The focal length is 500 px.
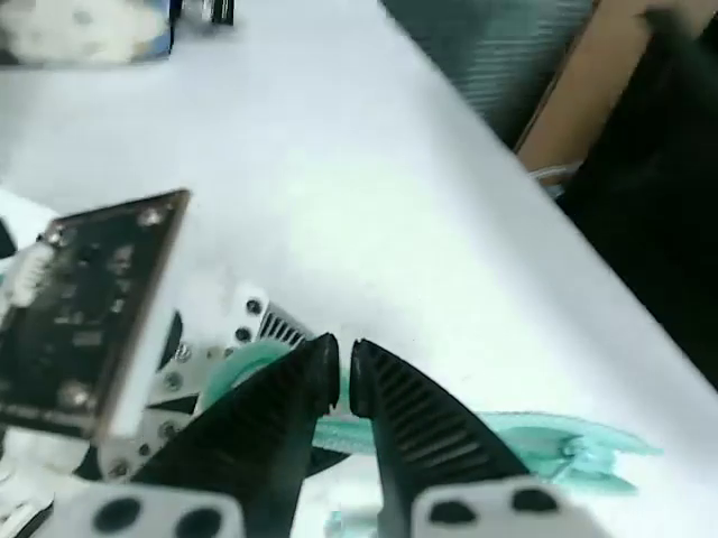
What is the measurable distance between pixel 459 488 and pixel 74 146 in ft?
1.43

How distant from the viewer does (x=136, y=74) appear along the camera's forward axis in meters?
0.48

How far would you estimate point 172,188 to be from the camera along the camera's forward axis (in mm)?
414

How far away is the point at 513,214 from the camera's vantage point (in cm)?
52.0

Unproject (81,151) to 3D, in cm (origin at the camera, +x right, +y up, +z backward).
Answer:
(-23.3, 9.5, -41.0)

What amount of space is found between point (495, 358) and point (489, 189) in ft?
0.66

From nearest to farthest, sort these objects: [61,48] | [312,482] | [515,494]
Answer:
[515,494] → [312,482] → [61,48]

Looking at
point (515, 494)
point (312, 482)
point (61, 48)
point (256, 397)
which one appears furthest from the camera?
point (61, 48)

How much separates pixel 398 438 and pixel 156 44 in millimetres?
493

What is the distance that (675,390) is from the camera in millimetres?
449

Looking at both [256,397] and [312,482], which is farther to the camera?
[312,482]

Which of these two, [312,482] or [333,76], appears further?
[333,76]

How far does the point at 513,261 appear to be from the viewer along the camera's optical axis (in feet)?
1.58

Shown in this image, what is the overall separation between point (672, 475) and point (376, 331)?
26.0cm

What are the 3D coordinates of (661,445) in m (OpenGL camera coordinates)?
(0.236, -0.143, -0.412)

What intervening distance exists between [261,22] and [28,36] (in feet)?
0.84

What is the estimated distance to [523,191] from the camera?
549 mm

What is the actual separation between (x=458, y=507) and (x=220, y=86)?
510 millimetres

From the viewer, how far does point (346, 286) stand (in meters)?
0.41

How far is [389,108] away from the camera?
1.859 feet

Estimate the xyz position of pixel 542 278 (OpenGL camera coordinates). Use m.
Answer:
(0.163, -0.009, -0.480)

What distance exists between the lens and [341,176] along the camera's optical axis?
48.1 cm

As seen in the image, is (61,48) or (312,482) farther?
(61,48)
